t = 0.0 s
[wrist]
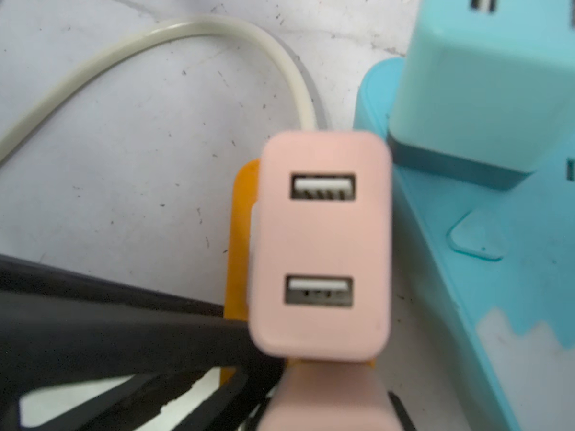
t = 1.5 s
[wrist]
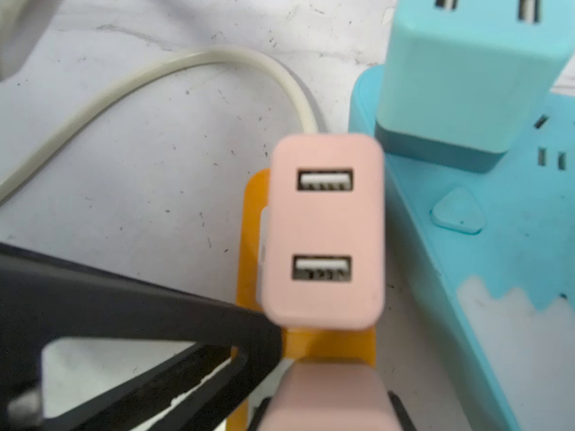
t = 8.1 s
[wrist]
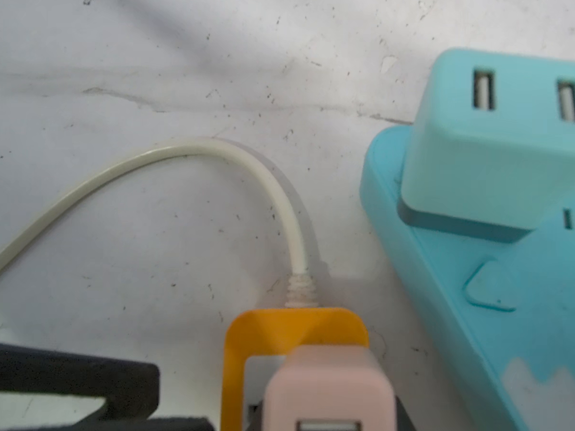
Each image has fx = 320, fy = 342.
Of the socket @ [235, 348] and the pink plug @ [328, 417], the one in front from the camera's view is the pink plug.
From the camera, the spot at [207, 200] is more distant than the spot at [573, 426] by 3 in.
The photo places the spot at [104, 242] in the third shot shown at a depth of 7 in.
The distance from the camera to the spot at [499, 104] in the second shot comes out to 3 in.
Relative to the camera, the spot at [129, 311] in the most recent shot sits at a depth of 6 in.
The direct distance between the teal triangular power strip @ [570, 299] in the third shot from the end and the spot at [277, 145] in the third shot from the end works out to 3 in.
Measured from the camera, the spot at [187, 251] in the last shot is 6 in away.
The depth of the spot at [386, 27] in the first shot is 6 in.
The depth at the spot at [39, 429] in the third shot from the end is 4 in.
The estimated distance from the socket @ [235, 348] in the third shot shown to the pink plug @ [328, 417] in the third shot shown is 2 in.
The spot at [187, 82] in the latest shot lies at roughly 7 in from the camera.
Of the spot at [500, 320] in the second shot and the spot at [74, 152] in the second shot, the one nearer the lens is the spot at [500, 320] in the second shot.
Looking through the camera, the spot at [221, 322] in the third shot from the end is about 3 in away.
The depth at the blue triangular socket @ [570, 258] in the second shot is 3 in.
